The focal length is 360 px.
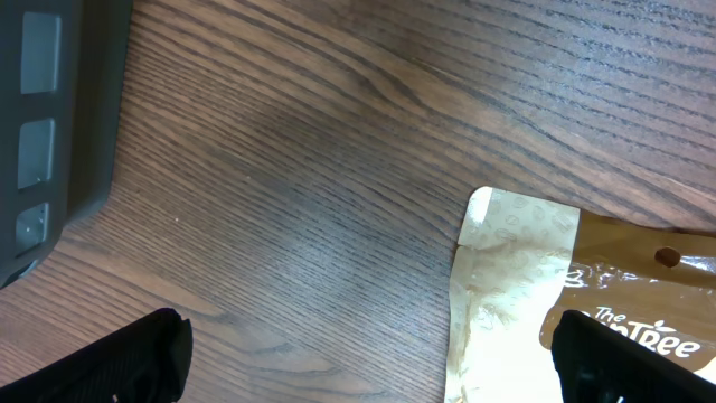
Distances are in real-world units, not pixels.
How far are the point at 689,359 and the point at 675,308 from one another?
28mm

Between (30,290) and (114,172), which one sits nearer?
(114,172)

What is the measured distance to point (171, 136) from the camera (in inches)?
6.95

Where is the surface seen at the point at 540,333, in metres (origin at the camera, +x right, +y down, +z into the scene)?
(0.077, 0.056, 0.154)

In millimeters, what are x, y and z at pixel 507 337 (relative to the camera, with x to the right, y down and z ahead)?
(64, 58, 156)

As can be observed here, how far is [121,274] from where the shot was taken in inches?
8.45

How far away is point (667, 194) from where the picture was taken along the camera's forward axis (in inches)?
5.61

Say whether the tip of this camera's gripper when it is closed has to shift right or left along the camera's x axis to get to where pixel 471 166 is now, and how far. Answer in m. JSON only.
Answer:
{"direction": "right", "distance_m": 0.048}

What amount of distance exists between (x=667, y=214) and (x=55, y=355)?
0.37 meters

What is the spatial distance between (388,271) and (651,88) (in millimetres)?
128

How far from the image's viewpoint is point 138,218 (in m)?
0.20

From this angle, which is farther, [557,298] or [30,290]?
[30,290]

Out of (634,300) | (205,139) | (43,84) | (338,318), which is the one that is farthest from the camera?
(338,318)

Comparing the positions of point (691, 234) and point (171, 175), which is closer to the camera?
point (691, 234)

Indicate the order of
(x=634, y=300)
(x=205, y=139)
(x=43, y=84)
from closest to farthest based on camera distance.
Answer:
(x=43, y=84) < (x=634, y=300) < (x=205, y=139)

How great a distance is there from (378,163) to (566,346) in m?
0.10

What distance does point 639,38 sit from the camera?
0.13 metres

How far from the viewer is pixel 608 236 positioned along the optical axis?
0.481 feet

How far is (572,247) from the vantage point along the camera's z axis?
146 mm

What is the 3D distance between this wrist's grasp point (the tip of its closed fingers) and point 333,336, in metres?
0.11

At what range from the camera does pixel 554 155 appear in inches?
5.74

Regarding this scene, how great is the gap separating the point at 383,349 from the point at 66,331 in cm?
21.6

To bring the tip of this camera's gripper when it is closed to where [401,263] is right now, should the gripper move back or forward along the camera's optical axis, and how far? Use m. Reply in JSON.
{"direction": "forward", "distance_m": 0.080}

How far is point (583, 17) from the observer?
5.08 inches

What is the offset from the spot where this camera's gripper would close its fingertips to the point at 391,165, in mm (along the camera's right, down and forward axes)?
(15, -50, 65)

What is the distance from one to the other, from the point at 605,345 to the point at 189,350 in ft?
0.33

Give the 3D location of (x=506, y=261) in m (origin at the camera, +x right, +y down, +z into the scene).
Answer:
(0.061, 0.025, 0.152)
